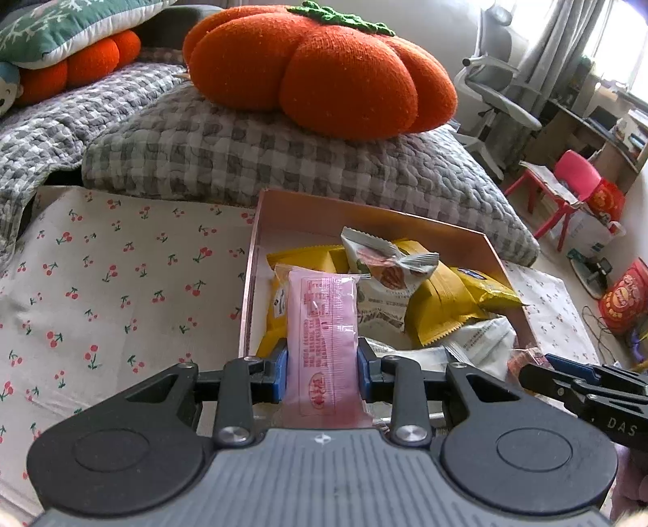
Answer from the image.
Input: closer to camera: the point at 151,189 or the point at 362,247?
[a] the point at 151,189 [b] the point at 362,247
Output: b
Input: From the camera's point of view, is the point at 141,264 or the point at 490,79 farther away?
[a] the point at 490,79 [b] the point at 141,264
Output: a
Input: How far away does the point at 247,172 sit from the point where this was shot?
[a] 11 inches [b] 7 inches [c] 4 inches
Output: a
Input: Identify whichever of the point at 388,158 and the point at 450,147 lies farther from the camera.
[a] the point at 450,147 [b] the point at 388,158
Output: a
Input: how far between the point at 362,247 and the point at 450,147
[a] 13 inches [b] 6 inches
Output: a
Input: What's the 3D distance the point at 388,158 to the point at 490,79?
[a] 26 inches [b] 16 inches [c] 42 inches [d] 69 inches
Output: d
